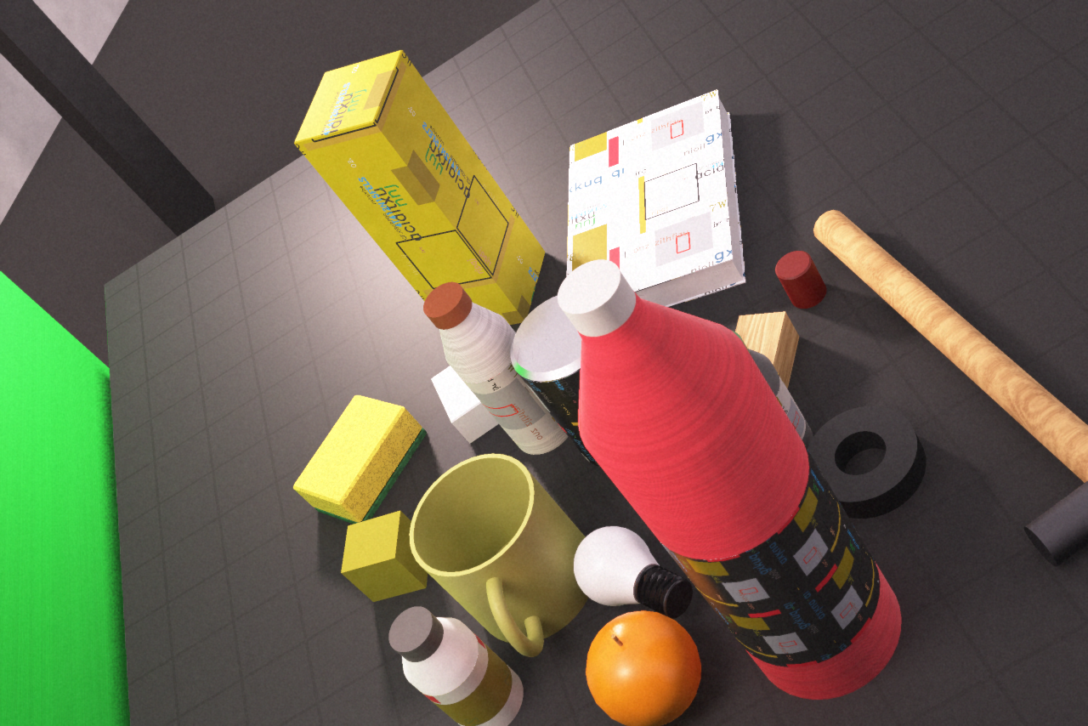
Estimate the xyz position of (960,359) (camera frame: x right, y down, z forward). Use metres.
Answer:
(0.254, -0.002, 0.846)

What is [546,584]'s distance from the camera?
33.98 inches

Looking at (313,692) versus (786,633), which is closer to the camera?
(786,633)

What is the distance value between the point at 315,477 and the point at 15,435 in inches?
14.97

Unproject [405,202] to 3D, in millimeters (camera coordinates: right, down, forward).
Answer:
(-101, -116, 1006)

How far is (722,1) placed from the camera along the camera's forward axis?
4.049ft

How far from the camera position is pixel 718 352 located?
62.2 centimetres

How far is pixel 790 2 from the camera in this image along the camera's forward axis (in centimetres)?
118.4

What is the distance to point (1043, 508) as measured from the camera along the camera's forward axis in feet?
2.562

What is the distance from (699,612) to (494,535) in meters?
0.164

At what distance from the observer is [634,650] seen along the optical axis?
2.553ft

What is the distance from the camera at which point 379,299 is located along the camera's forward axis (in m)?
1.202

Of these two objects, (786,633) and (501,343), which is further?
(501,343)

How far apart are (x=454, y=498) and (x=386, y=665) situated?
0.130 m

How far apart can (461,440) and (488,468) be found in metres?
0.147

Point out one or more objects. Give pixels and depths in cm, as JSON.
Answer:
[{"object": "book", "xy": [660, 202], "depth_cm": 106.1}]

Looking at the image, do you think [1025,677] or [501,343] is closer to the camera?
[1025,677]

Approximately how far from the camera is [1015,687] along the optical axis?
725 mm
